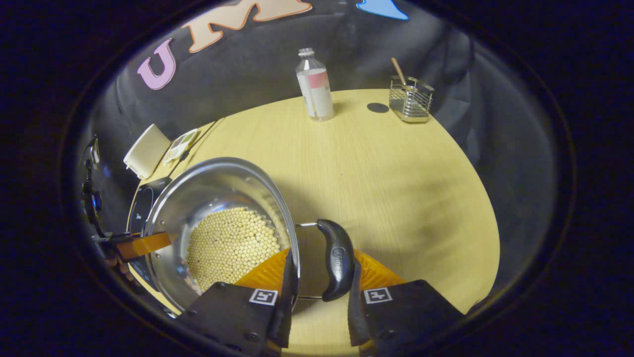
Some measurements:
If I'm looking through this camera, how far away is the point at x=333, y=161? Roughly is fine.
About 26 centimetres from the camera.

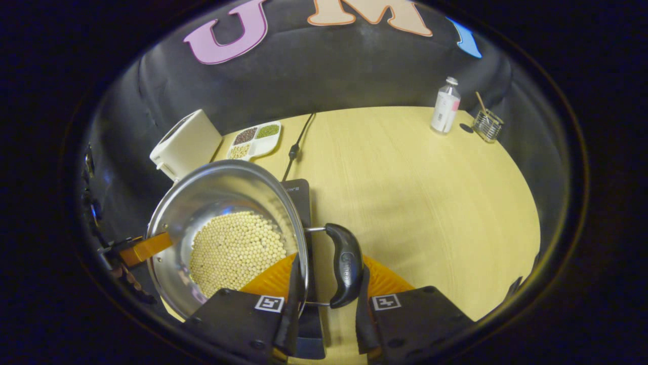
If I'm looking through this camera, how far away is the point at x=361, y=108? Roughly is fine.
About 46 centimetres from the camera.

